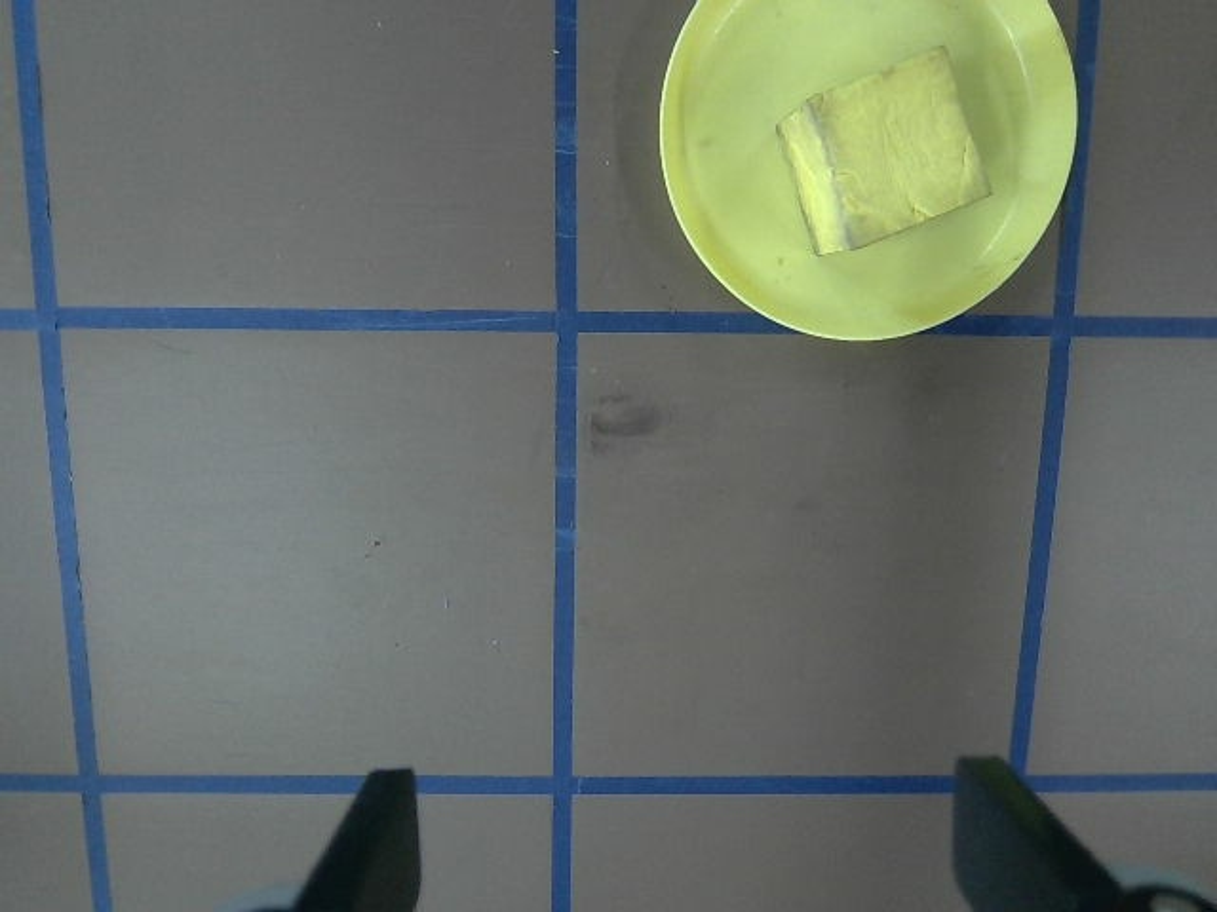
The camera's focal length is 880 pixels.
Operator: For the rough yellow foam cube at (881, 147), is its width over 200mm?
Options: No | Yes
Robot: No
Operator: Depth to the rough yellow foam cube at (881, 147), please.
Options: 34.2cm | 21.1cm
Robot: 34.2cm
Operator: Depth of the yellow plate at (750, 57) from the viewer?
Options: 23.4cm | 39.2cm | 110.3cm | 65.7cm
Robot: 39.2cm
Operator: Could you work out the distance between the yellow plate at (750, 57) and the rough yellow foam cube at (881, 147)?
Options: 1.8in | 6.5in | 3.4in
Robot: 3.4in
